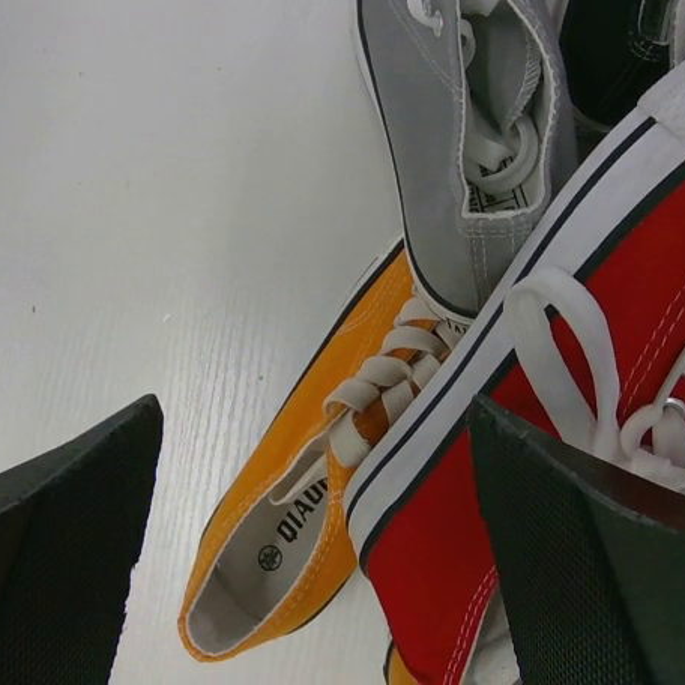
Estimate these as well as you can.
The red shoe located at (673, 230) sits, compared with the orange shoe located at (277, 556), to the right in the photo.
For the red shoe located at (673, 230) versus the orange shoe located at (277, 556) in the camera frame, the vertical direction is up.
